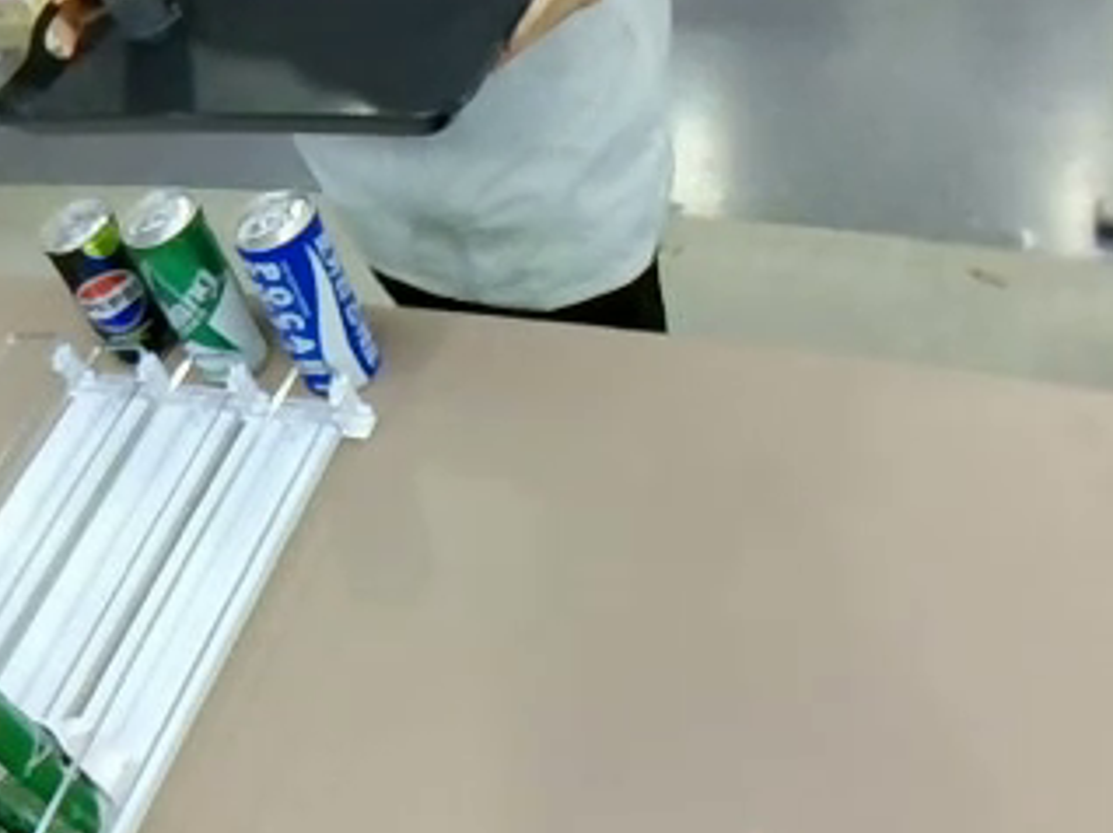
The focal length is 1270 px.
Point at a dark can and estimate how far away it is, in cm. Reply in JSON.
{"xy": [82, 239], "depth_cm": 78.4}
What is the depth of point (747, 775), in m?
0.57
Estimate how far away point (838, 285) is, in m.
1.98
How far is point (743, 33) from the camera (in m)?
2.47
